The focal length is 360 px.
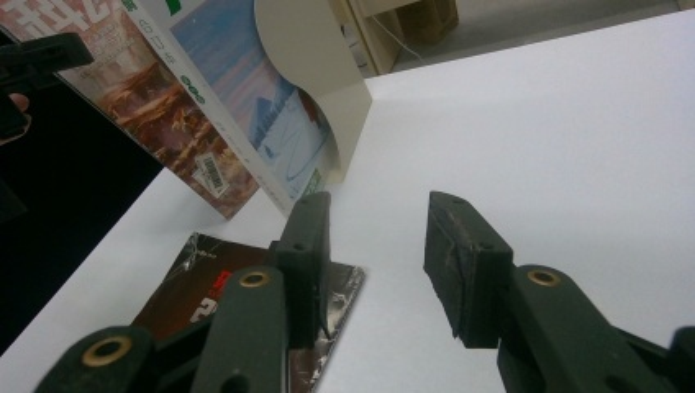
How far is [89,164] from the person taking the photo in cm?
110.8

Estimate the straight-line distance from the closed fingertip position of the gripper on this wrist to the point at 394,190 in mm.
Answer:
198

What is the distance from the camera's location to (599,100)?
0.913ft

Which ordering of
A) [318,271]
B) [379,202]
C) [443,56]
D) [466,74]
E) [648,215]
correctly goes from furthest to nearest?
[443,56] → [466,74] → [379,202] → [648,215] → [318,271]

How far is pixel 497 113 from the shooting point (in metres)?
0.317

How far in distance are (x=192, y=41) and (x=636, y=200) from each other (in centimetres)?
28.7

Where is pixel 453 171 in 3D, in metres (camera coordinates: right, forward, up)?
(0.088, 0.294, 0.021)

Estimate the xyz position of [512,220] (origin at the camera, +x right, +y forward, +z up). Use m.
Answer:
(0.113, 0.242, -0.016)

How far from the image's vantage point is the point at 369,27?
167.3 cm

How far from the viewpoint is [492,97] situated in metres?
0.335

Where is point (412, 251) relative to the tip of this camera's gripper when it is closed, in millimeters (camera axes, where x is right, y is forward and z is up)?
(39, 147, -33)

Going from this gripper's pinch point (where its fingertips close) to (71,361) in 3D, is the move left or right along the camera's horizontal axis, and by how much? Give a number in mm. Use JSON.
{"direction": "left", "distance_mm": 49}

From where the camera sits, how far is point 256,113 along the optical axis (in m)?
0.263

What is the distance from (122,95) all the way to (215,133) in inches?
3.45

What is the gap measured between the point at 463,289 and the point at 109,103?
1.144ft

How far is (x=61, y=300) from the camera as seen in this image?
0.421m

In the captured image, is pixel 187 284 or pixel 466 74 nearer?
pixel 187 284

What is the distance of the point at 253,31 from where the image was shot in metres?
0.254

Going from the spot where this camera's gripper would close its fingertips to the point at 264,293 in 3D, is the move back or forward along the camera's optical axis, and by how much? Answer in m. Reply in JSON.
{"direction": "back", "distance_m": 0.046}

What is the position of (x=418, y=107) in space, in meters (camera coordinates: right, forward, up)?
(0.076, 0.374, 0.094)

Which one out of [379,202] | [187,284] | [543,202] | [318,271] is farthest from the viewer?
[187,284]

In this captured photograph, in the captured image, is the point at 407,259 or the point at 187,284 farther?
the point at 187,284

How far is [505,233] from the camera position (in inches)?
9.36

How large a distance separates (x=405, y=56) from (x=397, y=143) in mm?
1735

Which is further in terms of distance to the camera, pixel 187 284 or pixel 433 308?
pixel 187 284

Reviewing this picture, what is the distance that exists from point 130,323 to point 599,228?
0.387 metres

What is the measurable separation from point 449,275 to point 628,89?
29.0 centimetres
